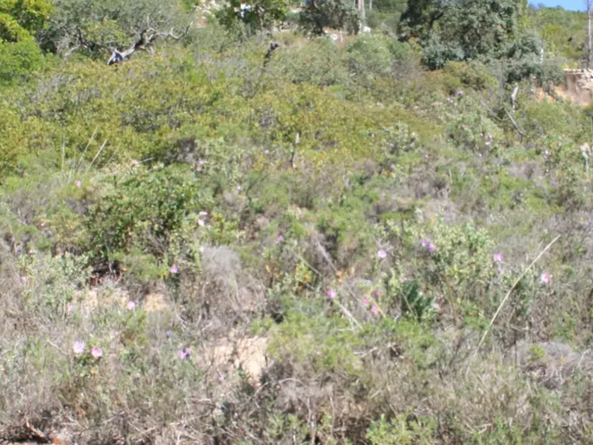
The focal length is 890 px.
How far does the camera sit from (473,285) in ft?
17.2

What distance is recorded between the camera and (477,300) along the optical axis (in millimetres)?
5179

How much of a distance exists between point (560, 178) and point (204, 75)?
5463 millimetres

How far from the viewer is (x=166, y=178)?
7.22m

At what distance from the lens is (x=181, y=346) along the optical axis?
15.2 ft

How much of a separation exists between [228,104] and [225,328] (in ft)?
21.4

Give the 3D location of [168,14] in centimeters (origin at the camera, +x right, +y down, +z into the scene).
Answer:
(-405, -662, 2864)

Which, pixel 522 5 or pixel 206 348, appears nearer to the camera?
pixel 206 348

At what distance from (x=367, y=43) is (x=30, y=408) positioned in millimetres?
19766

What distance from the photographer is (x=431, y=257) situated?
5.64 metres

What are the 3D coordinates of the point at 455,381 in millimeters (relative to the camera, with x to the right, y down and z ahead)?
(717, 716, 3991)

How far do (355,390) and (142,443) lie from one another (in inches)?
40.0

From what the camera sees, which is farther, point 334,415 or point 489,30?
point 489,30

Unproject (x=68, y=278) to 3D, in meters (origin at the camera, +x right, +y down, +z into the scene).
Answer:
(-1.54, 0.38, 6.11)

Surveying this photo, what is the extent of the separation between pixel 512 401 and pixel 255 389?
121 cm

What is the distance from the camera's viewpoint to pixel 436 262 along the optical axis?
17.7ft

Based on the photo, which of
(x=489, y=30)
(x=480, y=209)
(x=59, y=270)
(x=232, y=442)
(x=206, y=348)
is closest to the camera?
(x=232, y=442)

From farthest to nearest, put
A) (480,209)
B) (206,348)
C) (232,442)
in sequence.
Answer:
1. (480,209)
2. (206,348)
3. (232,442)

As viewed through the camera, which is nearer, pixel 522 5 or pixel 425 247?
pixel 425 247

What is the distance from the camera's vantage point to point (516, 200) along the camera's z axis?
832cm

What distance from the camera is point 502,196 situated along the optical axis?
8338 mm

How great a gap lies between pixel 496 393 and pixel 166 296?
294cm

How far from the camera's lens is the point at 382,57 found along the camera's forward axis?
21997 millimetres
